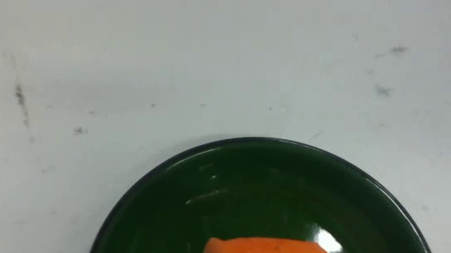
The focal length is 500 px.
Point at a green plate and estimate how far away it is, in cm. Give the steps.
Location: (256, 185)
Edge pixels: (92, 247), (412, 219)
Size in pixels = √((412 - 92)² + (247 - 219)²) = 321 px
Physical size ≈ 20.3 cm
Depth = focal length · physical size / size in pixels = 500 · 20.3 / 321 = 31.6 cm
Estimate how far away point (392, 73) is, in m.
0.382
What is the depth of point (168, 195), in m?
0.344
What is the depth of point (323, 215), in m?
0.343
